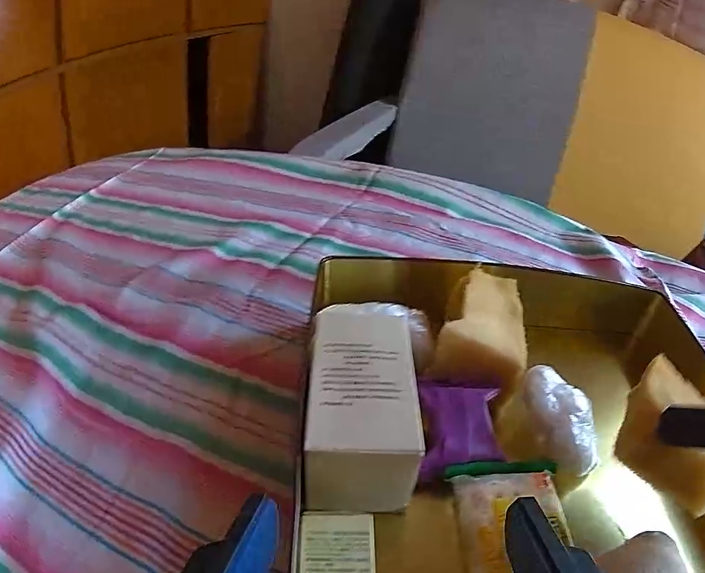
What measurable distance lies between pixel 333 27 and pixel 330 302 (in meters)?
1.175

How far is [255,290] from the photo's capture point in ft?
1.155

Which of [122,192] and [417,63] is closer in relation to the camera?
[122,192]

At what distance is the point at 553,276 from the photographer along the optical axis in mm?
311

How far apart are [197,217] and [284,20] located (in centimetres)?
106.8

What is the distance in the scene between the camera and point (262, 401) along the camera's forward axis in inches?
10.40

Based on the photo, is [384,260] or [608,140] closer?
[384,260]

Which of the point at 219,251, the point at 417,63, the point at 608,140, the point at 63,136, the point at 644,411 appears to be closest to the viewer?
the point at 644,411

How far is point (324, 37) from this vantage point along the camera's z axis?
121.0cm

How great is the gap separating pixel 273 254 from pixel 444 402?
0.738 feet

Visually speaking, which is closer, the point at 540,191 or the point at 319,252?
the point at 319,252

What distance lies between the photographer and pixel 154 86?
34.80 inches

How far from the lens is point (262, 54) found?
4.070 feet

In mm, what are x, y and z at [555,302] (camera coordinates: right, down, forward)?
(154, 8, 323)

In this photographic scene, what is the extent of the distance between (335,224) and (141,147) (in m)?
0.710

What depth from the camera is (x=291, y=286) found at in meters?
0.359

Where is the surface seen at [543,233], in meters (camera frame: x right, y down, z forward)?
(0.212, -0.067, 0.478)

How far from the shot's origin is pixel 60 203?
0.494 meters

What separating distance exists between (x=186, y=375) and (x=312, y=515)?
0.146 meters

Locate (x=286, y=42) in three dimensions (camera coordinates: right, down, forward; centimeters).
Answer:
(-21.1, -76.4, 124.7)

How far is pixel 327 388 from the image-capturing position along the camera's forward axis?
203 mm

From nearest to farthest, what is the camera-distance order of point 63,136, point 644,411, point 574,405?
1. point 644,411
2. point 574,405
3. point 63,136

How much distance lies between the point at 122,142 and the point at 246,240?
655mm
